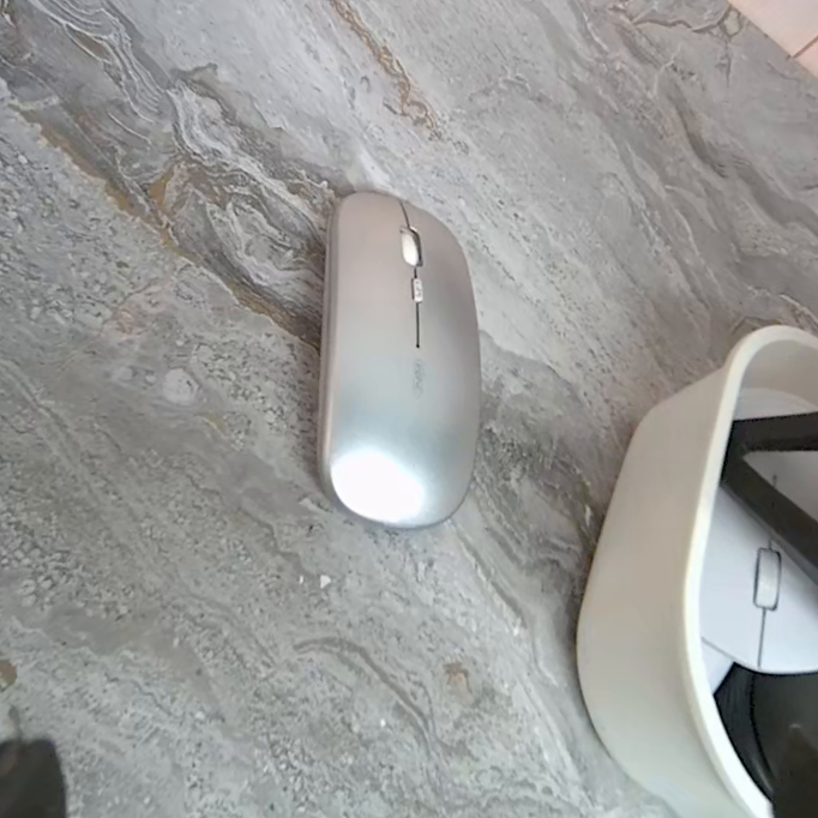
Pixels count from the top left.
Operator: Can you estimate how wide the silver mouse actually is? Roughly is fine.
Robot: 2 inches
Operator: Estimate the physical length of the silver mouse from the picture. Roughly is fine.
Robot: 4 inches
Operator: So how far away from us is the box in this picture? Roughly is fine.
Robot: 10 inches
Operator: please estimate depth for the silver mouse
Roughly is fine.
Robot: 10 inches
